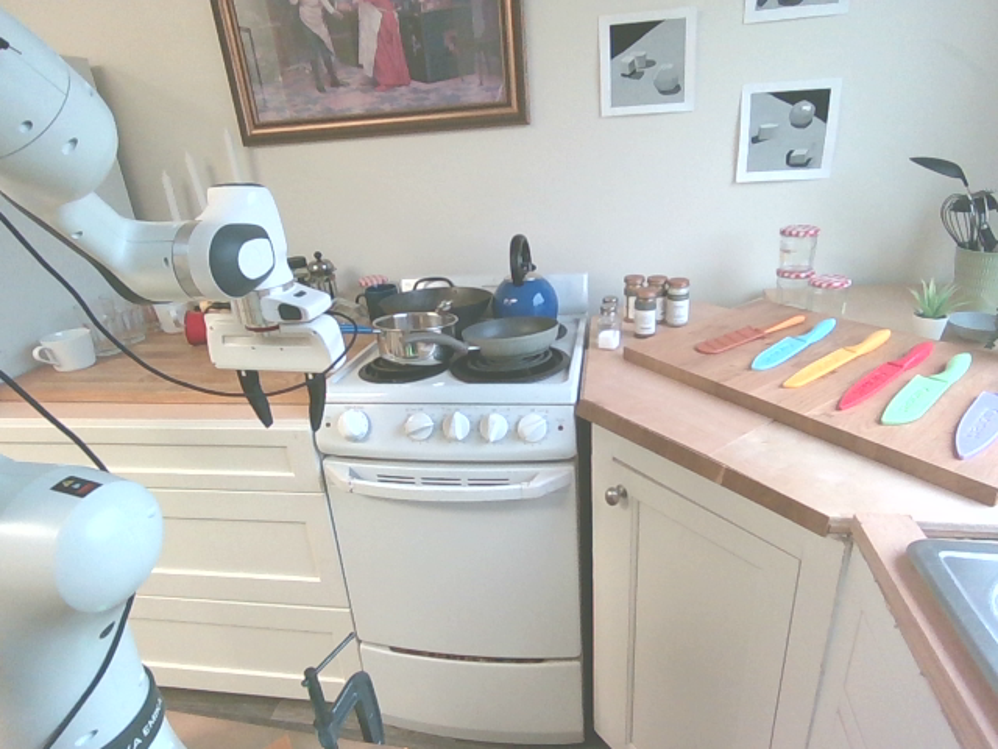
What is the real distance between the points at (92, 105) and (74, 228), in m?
0.176
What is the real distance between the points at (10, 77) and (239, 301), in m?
0.386
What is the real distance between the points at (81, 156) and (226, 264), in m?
0.202
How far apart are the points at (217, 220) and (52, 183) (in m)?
0.211
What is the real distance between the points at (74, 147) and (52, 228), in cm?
17.1
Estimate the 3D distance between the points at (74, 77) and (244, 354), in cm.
43.8
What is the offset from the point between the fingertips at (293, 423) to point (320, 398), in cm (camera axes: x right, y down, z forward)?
5.0, -3.9, -3.3
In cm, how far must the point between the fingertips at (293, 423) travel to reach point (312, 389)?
8.5
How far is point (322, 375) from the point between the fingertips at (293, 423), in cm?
10.2
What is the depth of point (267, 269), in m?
0.747
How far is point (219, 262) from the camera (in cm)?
68.4
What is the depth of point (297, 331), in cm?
82.1
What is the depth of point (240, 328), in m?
0.848
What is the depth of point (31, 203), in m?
0.546
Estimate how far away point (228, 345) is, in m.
0.867
